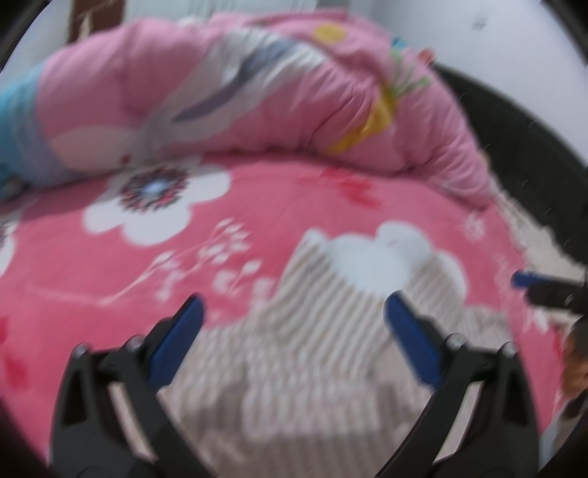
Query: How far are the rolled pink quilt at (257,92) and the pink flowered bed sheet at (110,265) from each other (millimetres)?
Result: 325 mm
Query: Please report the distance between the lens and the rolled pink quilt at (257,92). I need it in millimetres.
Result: 305 mm
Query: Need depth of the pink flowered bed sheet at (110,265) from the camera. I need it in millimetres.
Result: 204 mm
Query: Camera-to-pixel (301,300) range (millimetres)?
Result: 194 mm
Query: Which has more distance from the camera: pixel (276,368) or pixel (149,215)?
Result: Pixel (149,215)
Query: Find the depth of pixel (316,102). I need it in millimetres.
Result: 332 mm
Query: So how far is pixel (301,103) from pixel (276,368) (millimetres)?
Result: 370 mm
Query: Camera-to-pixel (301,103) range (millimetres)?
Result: 331 mm
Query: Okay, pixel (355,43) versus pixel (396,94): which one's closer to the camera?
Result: Pixel (355,43)
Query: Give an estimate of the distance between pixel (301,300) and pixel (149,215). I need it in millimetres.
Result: 240 mm
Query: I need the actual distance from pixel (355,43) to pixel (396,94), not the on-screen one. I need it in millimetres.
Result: 127 mm
